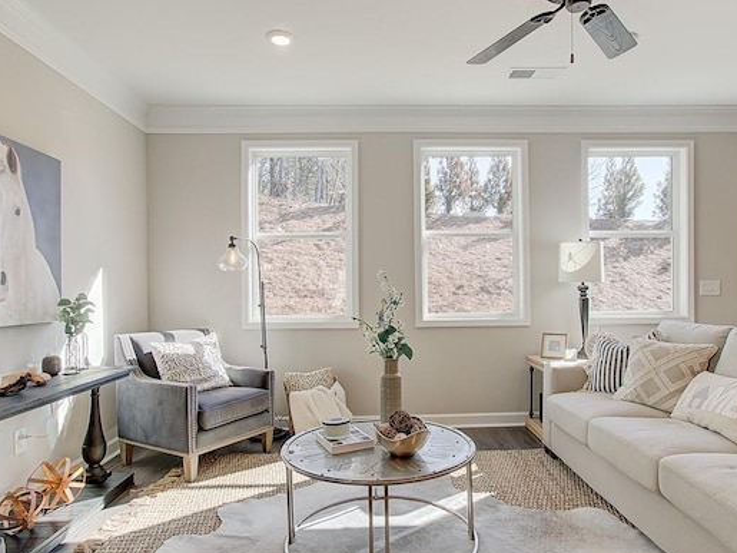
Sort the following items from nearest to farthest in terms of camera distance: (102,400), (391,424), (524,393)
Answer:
(391,424), (102,400), (524,393)

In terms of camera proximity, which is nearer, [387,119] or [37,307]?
[37,307]

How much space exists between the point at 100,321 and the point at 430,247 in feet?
8.37

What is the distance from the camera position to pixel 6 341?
2629 millimetres

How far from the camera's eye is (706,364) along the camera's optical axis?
2.69 m

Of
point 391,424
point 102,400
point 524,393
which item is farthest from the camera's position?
point 524,393

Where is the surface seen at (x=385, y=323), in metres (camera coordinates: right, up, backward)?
(0.08, -0.22, -2.39)

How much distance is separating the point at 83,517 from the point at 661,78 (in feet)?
14.8

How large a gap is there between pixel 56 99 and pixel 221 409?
6.86 ft

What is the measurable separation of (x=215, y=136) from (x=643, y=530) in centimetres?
397

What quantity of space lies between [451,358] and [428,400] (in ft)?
1.30

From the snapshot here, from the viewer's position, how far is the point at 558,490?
9.14ft

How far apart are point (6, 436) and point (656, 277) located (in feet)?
15.5

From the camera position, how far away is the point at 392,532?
2.33 m

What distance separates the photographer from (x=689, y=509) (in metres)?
1.82

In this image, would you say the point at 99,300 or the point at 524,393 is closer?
the point at 99,300

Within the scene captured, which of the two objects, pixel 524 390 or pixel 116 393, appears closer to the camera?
pixel 116 393

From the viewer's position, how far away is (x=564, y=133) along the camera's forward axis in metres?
4.30

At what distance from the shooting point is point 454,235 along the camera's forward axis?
4.35 metres

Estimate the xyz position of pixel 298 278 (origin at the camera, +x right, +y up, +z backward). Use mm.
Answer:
(-590, -22, -4351)

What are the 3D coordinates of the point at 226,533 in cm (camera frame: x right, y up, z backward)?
(-67, -121, -238)

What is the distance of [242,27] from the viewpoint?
2.95 m

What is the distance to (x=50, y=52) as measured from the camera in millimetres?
3025
